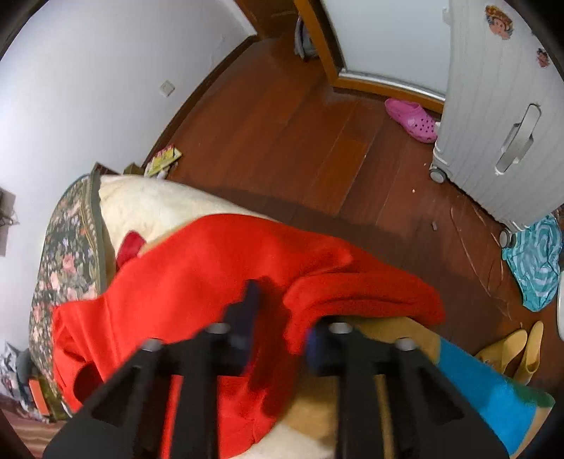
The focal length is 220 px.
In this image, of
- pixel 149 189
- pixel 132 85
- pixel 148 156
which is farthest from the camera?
pixel 148 156

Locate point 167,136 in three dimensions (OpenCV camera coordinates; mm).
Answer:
(-696, -626, 1173)

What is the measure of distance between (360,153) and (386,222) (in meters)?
0.246

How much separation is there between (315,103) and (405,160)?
44.4 cm

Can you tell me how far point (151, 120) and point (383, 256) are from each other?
1.421m

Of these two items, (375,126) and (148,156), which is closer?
(375,126)

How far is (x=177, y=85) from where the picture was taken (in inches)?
42.02

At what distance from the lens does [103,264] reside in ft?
0.809

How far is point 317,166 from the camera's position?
696mm

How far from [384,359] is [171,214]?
268mm

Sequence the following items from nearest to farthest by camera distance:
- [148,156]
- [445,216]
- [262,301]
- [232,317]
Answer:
[232,317], [262,301], [445,216], [148,156]

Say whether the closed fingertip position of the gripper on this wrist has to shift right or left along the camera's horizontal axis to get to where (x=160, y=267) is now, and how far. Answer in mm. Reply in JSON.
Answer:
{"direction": "left", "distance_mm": 83}

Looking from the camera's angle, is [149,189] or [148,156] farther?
[148,156]

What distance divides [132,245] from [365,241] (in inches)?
21.67

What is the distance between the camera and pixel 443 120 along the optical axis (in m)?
0.309

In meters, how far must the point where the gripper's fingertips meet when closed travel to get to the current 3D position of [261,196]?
0.655

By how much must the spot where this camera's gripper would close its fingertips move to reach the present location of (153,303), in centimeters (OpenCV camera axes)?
(-8.7, 1.2, 0.0)

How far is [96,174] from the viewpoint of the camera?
0.446 metres

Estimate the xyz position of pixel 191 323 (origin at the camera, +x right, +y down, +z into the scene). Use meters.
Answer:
(-0.051, 0.054, 0.118)

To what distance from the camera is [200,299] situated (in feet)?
0.401

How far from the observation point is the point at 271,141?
2.665 ft

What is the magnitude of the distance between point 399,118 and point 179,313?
0.792 m

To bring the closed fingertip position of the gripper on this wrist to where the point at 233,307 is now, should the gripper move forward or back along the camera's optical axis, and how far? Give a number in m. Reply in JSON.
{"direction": "back", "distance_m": 0.040}

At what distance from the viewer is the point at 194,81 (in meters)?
1.137

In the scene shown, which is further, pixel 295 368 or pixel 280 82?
pixel 280 82

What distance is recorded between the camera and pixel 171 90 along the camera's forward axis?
105.4 centimetres

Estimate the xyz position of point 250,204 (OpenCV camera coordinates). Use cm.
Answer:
(-9.1, -10.3, 77.0)
